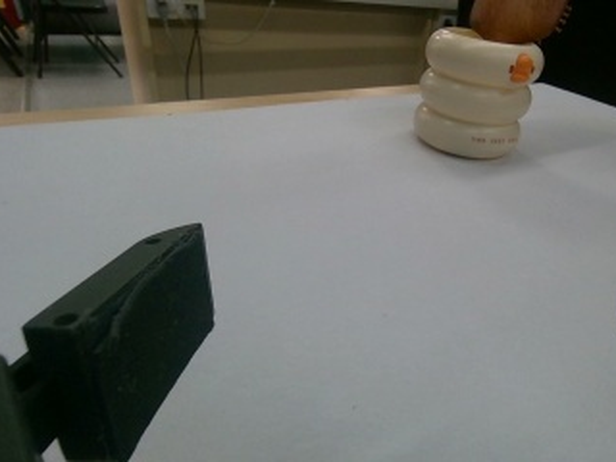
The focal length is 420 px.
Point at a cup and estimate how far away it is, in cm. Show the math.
Position in the image: (478, 93)
Edge pixels: (462, 154), (487, 42)
Apparent size = √((487 − 462)² + (154 − 42)²) = 115 px
Real size ≈ 9.4 cm
Depth = focal length × real size ÷ apparent size = 420 × 9.4 ÷ 115 = 34.3 cm
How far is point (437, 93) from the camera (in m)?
0.368
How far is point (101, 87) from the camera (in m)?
2.535
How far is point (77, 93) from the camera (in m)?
2.422
